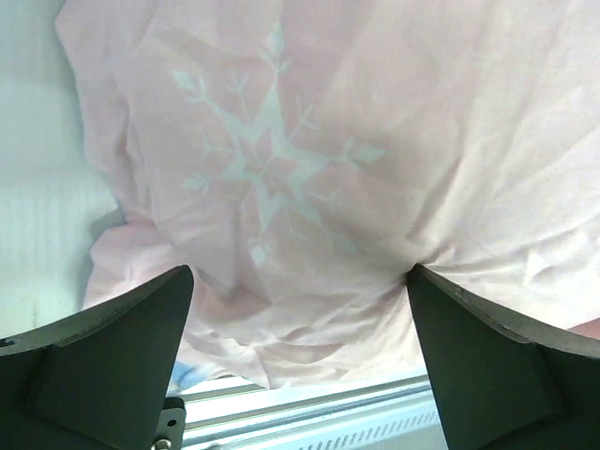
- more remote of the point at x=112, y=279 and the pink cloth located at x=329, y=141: the point at x=112, y=279
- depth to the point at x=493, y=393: 8.2 cm
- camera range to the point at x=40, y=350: 6.7 cm
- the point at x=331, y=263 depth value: 14.6 cm
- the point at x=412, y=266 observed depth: 14.8 cm
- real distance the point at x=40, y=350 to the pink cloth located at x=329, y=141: 10.0 cm
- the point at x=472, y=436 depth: 9.3 cm
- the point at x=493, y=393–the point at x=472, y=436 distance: 1.9 cm
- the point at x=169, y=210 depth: 14.4 cm
